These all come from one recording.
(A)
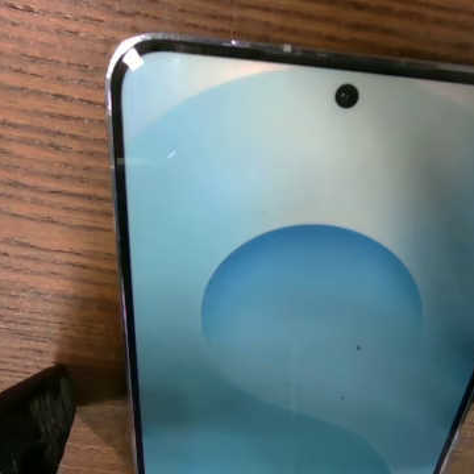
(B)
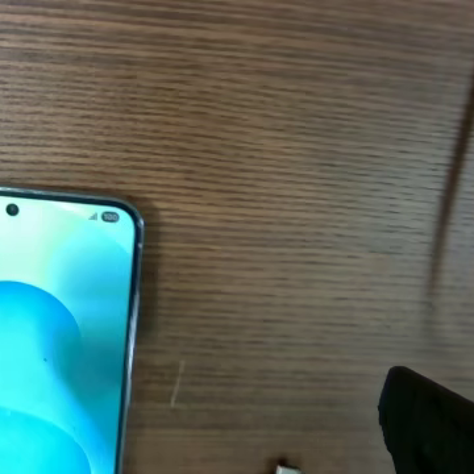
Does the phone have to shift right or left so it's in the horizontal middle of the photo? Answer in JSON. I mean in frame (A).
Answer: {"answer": "left"}
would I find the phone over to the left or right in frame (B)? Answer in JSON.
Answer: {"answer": "left"}
